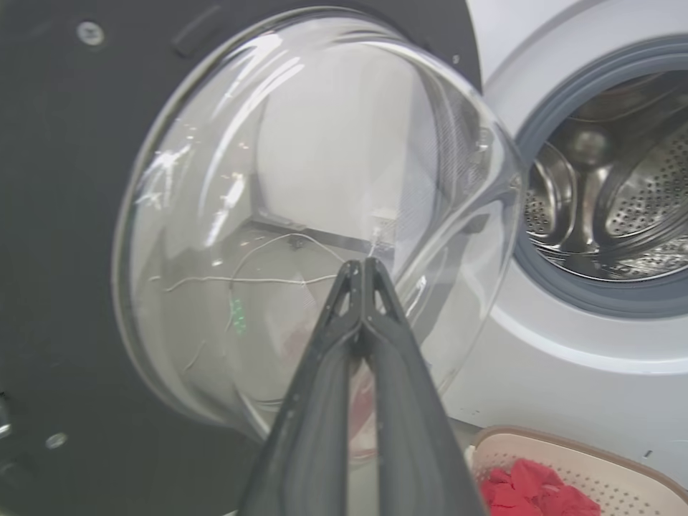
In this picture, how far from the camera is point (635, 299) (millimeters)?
In camera coordinates, point (635, 299) has a depth of 450 mm.

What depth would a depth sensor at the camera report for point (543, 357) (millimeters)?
Judging by eye, point (543, 357) is 518 mm from the camera.

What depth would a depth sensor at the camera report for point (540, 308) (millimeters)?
Point (540, 308) has a depth from the camera of 506 mm.

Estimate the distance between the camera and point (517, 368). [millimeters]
Measured from the camera, point (517, 368) is 546 mm away.

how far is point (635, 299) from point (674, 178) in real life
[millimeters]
Point (674, 178) and point (635, 299) sit about 391 mm from each other.

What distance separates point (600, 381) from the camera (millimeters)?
The estimated depth of point (600, 381) from the camera is 498 mm.

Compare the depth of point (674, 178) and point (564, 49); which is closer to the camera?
Between point (564, 49) and point (674, 178), the nearer to the camera turns out to be point (564, 49).

